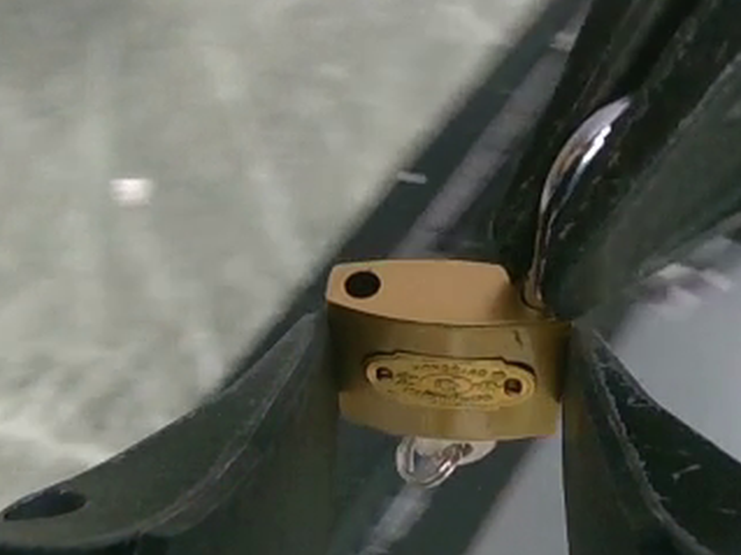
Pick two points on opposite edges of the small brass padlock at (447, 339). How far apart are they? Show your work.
Physical span ≈ 2.9 cm
Opposite edges: (447, 261), (447, 440)
Apparent span = 440 − 261 = 179 px
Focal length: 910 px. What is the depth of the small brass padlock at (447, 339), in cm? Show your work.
Depth = focal length × physical span ÷ apparent span = 910 × 2.9 ÷ 179 = 14.7 cm
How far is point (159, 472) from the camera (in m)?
0.086
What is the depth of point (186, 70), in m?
0.315
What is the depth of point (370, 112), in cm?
36.8
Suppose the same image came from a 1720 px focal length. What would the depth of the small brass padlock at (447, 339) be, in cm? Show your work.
Depth = focal length × physical span ÷ apparent span = 1720 × 2.9 ÷ 179 = 27.9 cm
